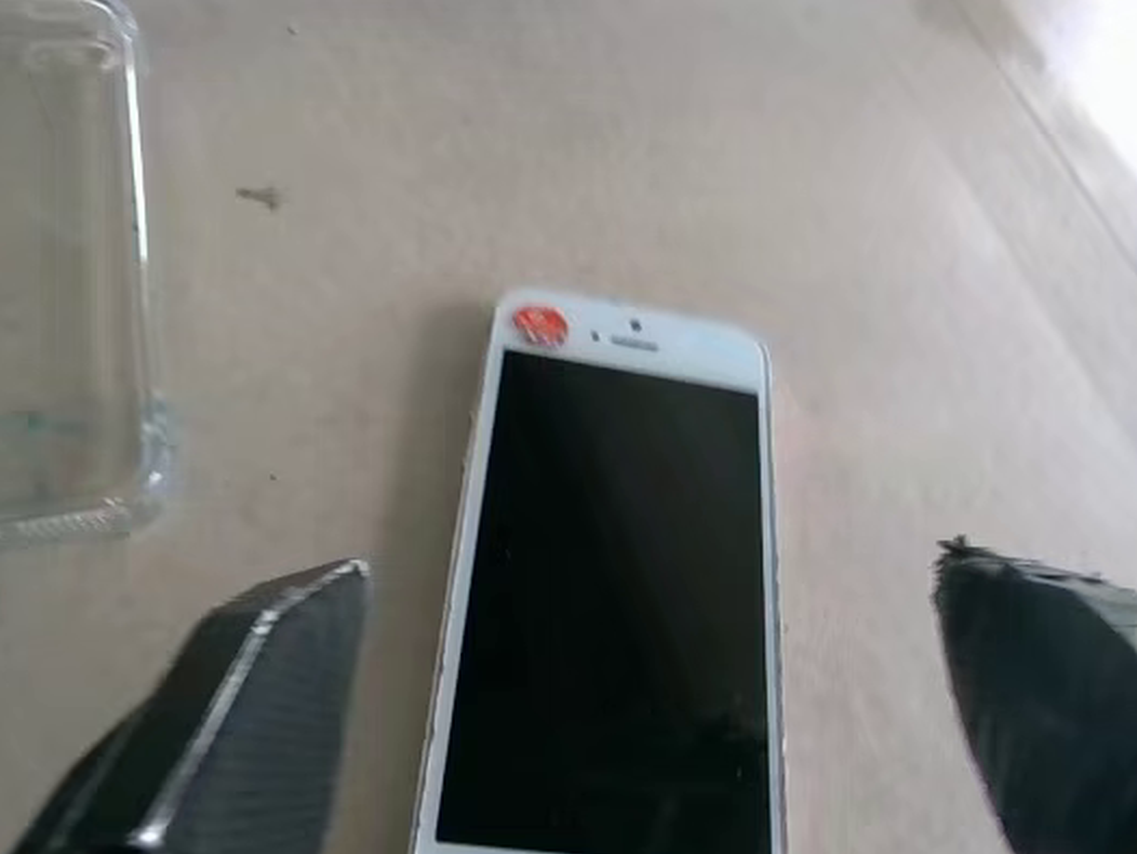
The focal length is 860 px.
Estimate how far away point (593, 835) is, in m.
0.123
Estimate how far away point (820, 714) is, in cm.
14.6
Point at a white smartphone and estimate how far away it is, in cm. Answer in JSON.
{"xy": [597, 829], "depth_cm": 12.4}
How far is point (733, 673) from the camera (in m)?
0.139
